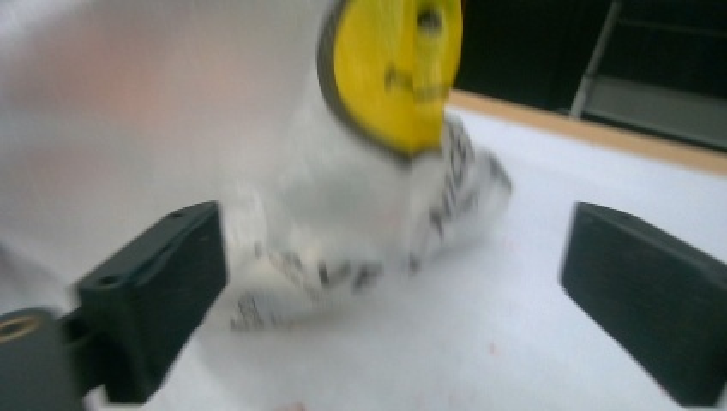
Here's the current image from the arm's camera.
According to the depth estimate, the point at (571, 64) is 5 feet from the camera.
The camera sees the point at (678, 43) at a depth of 4 feet.
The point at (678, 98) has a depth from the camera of 4 feet.
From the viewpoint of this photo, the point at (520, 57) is 5 feet away.
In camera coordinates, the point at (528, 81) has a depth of 5 feet.
